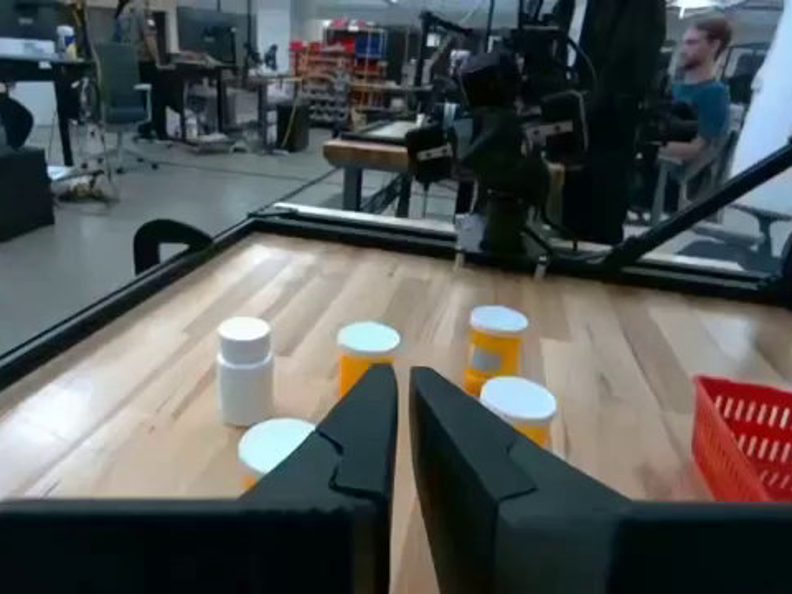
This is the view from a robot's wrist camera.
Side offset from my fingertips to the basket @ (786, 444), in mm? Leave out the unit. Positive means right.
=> 285
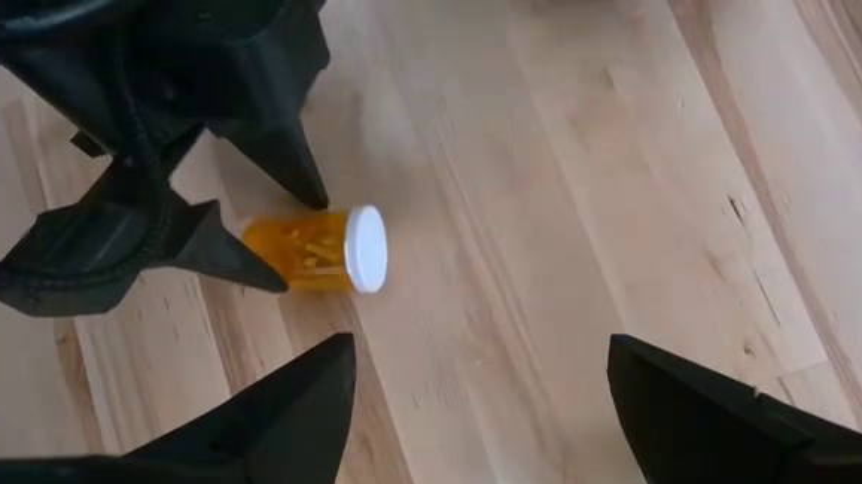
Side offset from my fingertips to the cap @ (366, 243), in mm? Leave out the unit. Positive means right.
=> -49
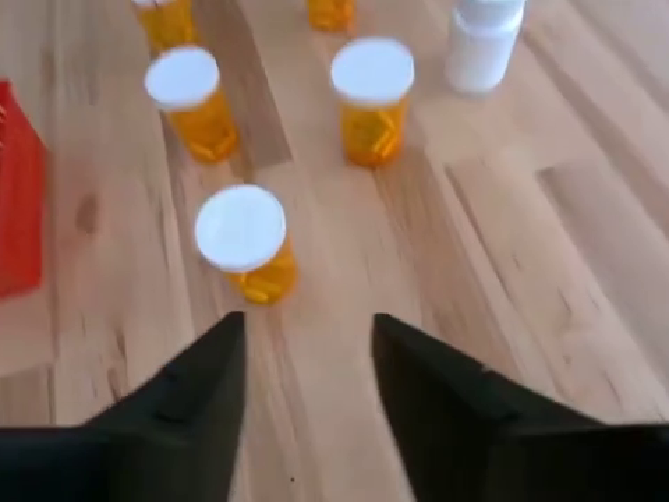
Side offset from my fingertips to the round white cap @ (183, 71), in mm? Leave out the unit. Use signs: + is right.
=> -63
